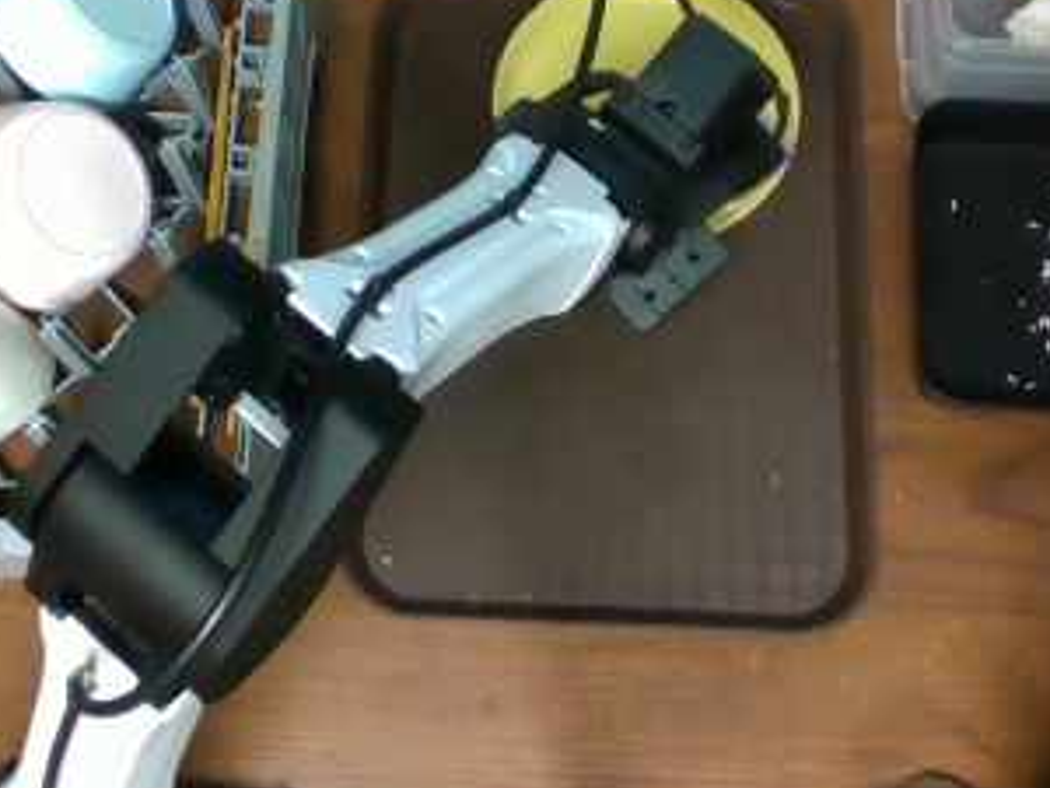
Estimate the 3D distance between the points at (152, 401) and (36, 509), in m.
0.056
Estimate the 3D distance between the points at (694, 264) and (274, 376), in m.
0.359
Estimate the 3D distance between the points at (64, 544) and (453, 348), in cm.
14.6
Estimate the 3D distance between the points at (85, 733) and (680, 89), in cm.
36.7
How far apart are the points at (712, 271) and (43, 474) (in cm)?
41.7
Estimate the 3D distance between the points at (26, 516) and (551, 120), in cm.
26.7
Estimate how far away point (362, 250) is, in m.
0.548
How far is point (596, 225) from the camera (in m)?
0.623
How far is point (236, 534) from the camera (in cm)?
49.1
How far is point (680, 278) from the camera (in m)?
0.834
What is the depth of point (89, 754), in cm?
58.5
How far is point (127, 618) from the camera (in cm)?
50.6
